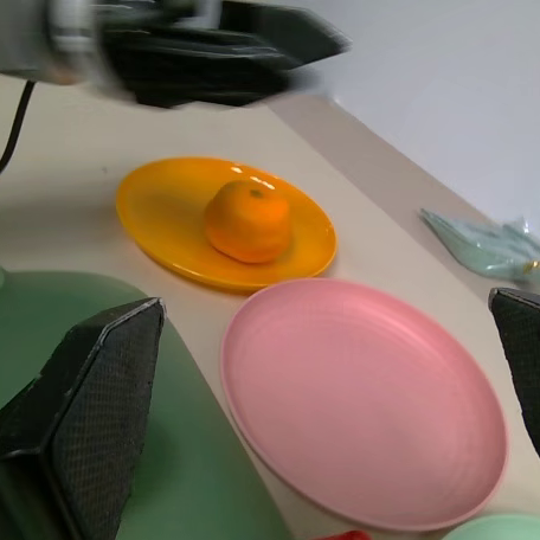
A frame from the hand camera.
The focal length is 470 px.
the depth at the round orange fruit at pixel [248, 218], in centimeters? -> 37.4 centimeters
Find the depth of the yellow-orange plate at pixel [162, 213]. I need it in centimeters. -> 41.4 centimeters
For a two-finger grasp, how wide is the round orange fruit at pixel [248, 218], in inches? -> 2.9 inches
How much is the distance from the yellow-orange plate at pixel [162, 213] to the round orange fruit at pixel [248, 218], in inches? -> 3.5 inches
